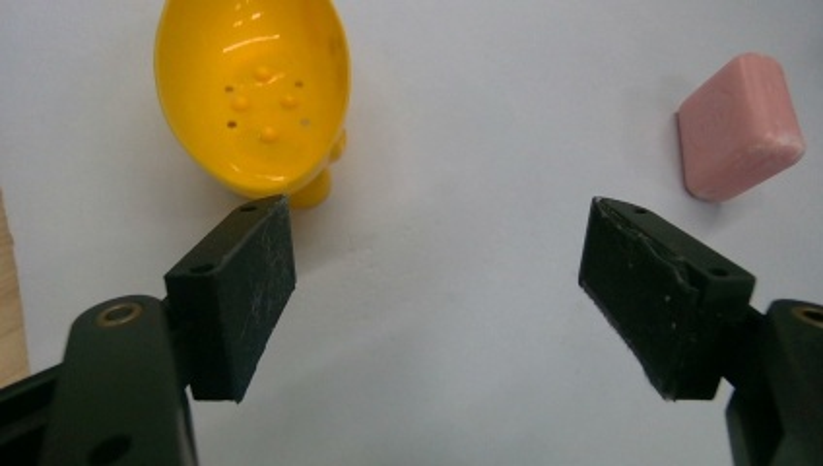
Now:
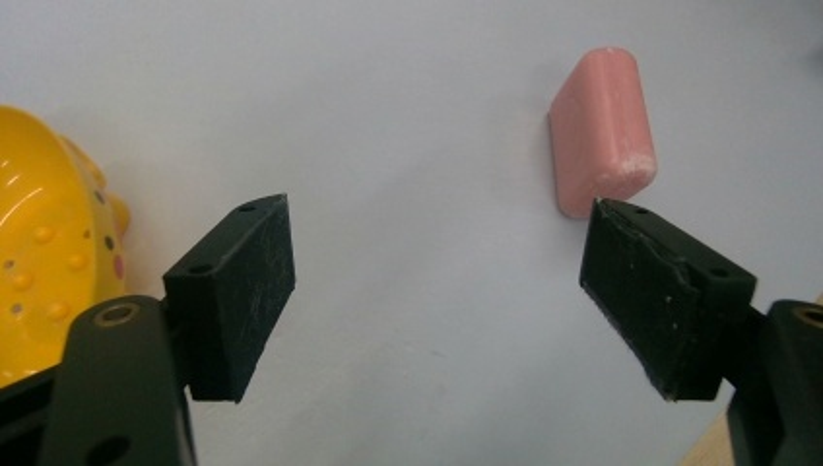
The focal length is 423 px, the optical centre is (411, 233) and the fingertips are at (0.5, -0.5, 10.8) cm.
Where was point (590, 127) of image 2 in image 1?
[742, 109]
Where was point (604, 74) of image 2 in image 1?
[756, 71]
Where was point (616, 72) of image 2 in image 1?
[766, 72]
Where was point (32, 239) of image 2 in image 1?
[252, 74]
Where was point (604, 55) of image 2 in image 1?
[755, 58]
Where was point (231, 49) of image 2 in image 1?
out of view
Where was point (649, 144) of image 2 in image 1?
[796, 128]
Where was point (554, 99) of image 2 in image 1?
[686, 99]
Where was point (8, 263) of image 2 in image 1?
[228, 88]
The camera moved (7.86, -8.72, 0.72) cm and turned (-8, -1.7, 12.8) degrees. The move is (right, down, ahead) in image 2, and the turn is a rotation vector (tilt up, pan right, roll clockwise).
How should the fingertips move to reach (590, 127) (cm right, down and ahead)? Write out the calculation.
Same point in image 1: (742, 109)
Lens distortion: small
With the camera's turn undone = (742, 109) rotated by (8, 1.7, -12.8) degrees = (740, -42)
Disparity in y = -42 - 127 = -169 px
Pixels from centre = -42 - 233 = -275 px
Depth = (focal length · move down - pixels from centre · move ahead) / disparity = (423 · (-8.72) - (-275) · 0.72) / (-169) = (-3688.56 - (-198)) / (-169) = -3490.56 / (-169) = 20.7 cm
Right of the camera = (x - centre x) · depth / focal length = (590 - 411) · 20.7 / 423 = 8.8 cm
Down from the camera = (y - centre y) · depth / focal length = (127 - 233) · 20.7 / 423 = -5.2 cm
From the fingertips = (right, down, depth) - fingertips = (8.8, -5.2, 20.7) - (0.5, -0.5, 10.8) = (8.3, -4.7, 9.9) cm
Between the fingers? no
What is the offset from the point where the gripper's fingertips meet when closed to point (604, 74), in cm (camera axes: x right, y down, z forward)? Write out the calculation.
Same point in image 1: (756, 71)
Lens distortion: small
With the camera's turn undone = (756, 71) rotated by (8, 1.7, -12.8) degrees = (750, -90)
Disparity in y = -90 - 74 = -164 px
Pixels from centre = -90 - 233 = -323 px
Depth = (focal length · move down - pixels from centre · move ahead) / disparity = (423 · (-8.72) - (-323) · 0.72) / (-164) = (-3688.56 - (-232.56)) / (-164) = -3456 / (-164) = 21.1 cm
Right of the camera = (x - centre x) · depth / focal length = (604 - 411) · 21.1 / 423 = 9.6 cm
Down from the camera = (y - centre y) · depth / focal length = (74 - 233) · 21.1 / 423 = -7.9 cm
From the fingertips = (right, down, depth) - fingertips = (9.6, -7.9, 21.1) - (0.5, -0.5, 10.8) = (9.1, -7.4, 10.3) cm
Between the fingers? no
